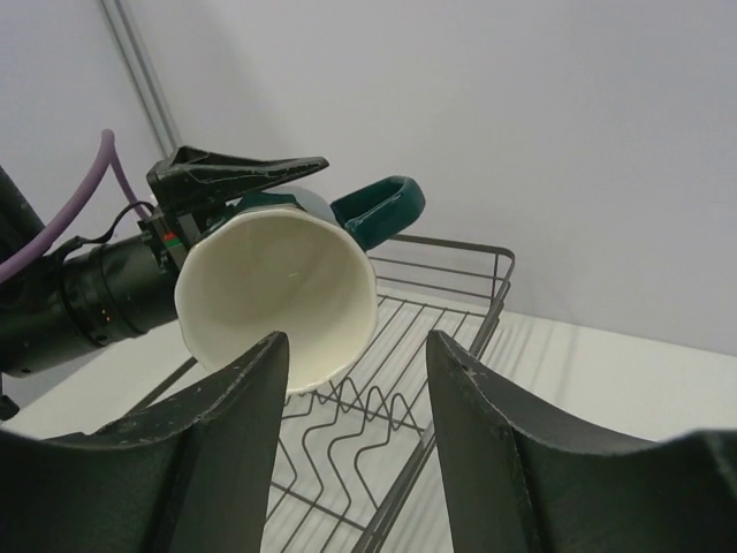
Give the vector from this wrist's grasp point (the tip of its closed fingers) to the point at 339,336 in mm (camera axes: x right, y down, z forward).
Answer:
(-10, 6, 61)

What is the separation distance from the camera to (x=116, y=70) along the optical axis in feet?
2.248

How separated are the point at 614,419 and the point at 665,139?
0.887 ft

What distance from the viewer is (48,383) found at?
64.2cm

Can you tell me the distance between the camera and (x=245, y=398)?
0.307 ft

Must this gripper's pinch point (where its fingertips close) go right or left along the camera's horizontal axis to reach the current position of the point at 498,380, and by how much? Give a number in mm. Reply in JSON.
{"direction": "right", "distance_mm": 33}

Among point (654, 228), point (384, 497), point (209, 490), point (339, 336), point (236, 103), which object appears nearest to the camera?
point (209, 490)

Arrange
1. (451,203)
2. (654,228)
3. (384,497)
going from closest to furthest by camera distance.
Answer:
(384,497) < (654,228) < (451,203)

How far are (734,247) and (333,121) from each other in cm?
46.4

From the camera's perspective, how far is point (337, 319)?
211mm

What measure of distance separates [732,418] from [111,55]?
90.7 centimetres

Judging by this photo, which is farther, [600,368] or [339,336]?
[600,368]

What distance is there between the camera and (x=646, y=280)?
0.489m

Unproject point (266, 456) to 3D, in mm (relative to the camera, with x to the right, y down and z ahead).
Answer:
(-26, 45, 115)

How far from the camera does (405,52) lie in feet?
1.612

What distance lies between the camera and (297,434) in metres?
0.486

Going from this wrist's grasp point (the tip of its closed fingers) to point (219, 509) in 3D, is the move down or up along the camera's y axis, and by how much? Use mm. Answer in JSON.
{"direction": "down", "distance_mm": 20}

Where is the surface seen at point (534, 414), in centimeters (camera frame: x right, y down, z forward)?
(3.1, 2.5, 8.2)

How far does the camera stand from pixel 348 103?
56.4 centimetres

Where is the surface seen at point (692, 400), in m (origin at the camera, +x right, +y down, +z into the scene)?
(0.322, 0.119, 0.443)

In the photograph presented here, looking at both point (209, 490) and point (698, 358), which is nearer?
point (209, 490)

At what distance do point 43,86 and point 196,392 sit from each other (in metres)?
0.720

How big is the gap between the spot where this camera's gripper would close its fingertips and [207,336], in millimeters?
74

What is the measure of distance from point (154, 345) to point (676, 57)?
2.342ft

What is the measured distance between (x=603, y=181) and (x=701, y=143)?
0.085 metres

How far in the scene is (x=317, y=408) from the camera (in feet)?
1.681

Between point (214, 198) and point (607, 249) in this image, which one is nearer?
point (214, 198)
